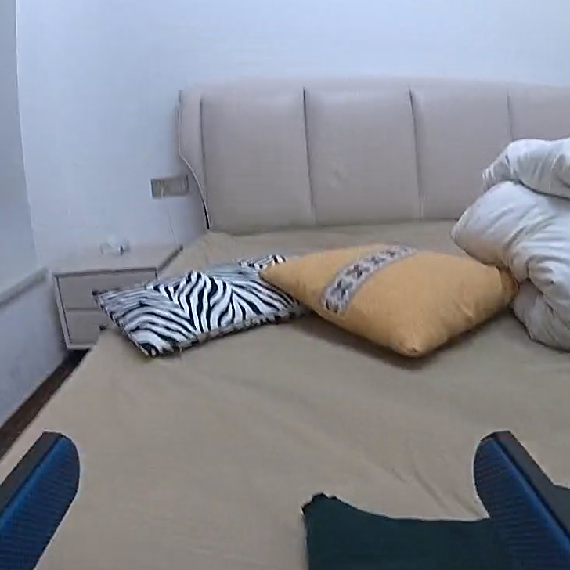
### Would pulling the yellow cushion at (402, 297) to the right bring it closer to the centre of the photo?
No.

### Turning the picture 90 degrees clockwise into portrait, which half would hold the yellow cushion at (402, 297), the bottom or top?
Bottom.

